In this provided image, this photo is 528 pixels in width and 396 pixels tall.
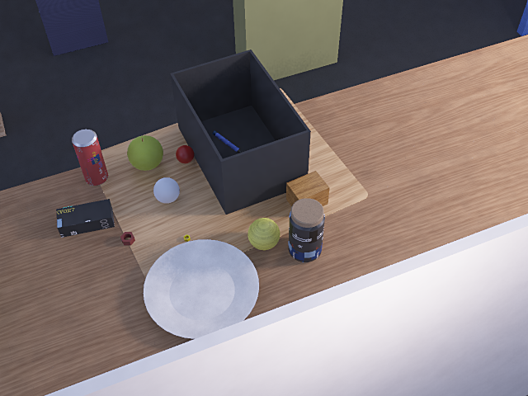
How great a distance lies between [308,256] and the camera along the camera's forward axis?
4.253 ft

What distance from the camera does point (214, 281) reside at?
1.29 m

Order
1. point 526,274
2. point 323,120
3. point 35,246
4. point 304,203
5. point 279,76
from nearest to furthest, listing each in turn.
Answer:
point 526,274 → point 304,203 → point 35,246 → point 323,120 → point 279,76

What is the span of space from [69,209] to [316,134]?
59.9 cm

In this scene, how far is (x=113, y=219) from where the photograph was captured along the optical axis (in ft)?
4.55

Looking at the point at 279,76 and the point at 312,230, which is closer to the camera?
the point at 312,230

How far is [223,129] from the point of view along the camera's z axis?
5.134ft

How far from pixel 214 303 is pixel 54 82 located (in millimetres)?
1857

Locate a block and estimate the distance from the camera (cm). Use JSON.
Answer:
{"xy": [308, 189], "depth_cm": 137.3}

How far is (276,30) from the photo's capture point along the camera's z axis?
2568 mm

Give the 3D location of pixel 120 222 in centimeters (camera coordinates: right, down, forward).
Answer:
(-31.0, 5.3, 139.1)

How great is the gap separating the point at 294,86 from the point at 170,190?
1.47 m

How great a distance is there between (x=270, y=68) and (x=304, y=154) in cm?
140.5

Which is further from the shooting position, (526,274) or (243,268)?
(243,268)

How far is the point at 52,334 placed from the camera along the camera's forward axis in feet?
4.01

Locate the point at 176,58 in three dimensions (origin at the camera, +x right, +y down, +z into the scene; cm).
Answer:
(-39.2, -62.0, 286.4)

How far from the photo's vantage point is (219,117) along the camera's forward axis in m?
1.59

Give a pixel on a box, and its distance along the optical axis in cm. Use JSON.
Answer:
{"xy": [85, 218], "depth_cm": 135.5}

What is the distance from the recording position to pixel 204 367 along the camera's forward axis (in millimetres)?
909
